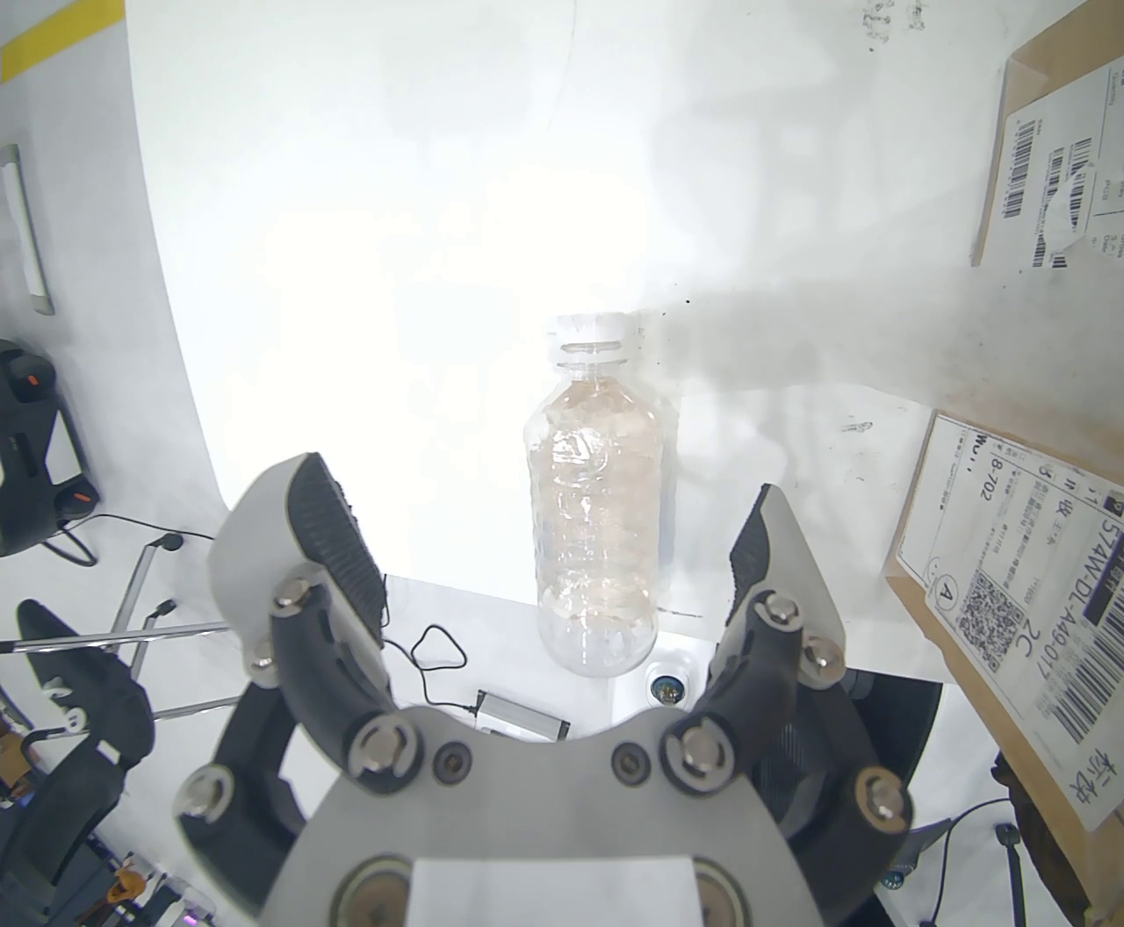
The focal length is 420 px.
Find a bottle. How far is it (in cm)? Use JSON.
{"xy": [594, 439], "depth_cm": 19.1}
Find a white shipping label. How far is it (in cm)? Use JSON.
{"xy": [977, 561], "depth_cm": 16.0}
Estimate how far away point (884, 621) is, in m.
0.229
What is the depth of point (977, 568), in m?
0.160
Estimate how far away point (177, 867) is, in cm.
268.6
